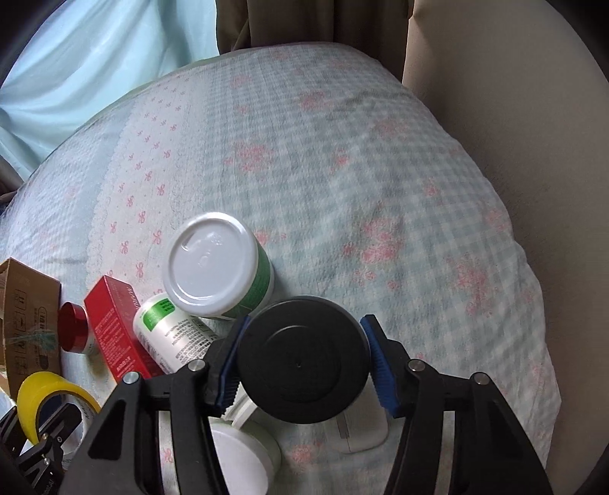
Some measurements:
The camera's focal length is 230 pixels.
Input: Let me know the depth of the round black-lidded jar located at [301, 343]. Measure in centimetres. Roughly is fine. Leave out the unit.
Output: 8
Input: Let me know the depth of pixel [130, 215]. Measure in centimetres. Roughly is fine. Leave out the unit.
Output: 21
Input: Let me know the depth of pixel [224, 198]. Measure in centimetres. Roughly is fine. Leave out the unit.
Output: 21
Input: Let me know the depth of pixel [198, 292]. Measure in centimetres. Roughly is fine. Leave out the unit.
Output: 13
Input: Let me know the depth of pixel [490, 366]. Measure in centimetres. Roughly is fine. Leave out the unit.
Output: 14
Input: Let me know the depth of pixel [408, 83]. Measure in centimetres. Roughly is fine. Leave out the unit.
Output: 46
